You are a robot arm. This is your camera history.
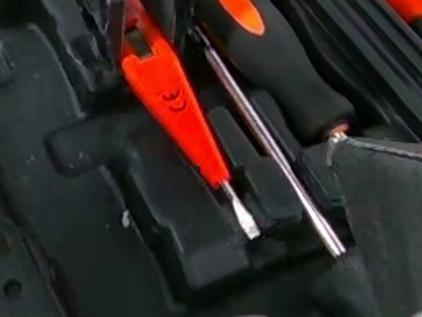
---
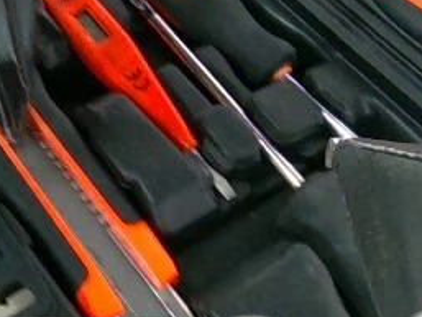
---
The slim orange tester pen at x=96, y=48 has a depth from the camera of 9in.
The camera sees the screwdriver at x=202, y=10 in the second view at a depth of 9in.
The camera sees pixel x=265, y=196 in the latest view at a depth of 8in.
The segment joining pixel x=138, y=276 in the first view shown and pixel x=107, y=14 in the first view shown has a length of 3in.
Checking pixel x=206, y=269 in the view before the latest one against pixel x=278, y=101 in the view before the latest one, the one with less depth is pixel x=206, y=269 in the view before the latest one.
